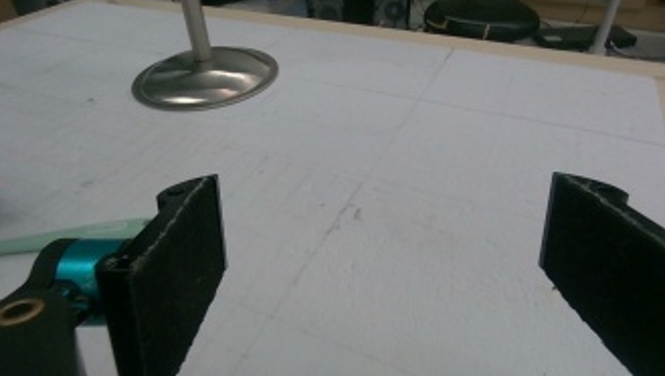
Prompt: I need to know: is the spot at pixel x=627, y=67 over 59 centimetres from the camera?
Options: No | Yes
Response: No

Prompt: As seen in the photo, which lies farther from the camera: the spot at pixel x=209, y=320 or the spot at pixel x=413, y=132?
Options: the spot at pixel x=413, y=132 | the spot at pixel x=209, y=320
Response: the spot at pixel x=413, y=132

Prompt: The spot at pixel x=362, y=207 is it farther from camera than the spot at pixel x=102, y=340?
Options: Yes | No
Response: Yes

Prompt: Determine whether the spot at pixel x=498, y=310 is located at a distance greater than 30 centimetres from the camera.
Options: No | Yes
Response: No

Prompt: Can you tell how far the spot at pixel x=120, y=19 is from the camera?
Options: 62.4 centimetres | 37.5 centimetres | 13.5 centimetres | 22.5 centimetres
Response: 62.4 centimetres

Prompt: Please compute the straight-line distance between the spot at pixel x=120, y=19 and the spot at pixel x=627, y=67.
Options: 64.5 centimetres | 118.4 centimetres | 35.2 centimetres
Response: 64.5 centimetres

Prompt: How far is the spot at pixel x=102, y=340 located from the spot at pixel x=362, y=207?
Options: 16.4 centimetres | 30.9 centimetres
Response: 16.4 centimetres

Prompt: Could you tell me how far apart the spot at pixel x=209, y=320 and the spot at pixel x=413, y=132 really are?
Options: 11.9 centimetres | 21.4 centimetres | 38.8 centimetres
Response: 21.4 centimetres

